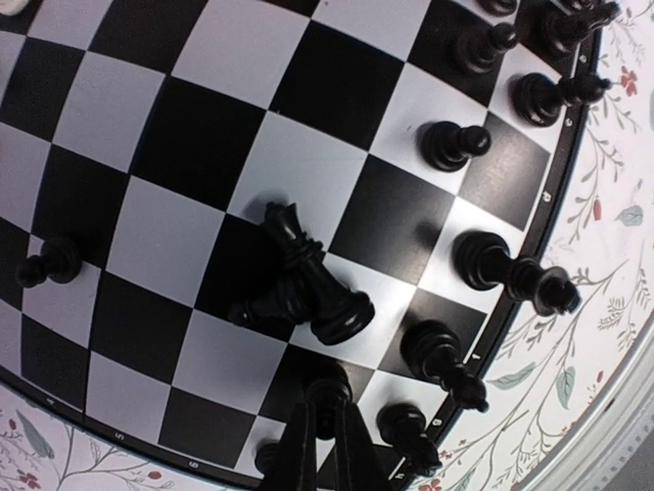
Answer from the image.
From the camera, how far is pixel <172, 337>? 10.2 cm.
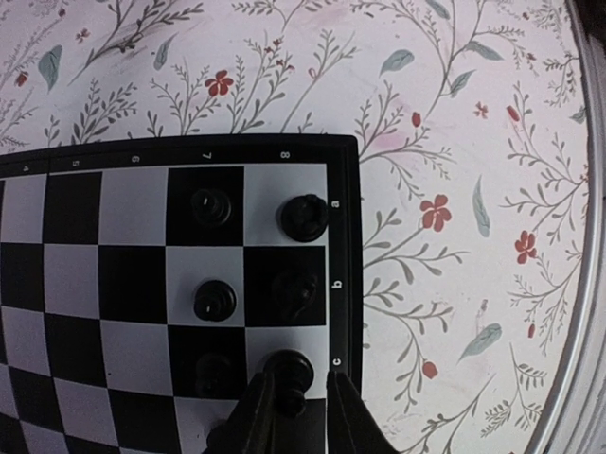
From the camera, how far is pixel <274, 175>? 12.6 cm.
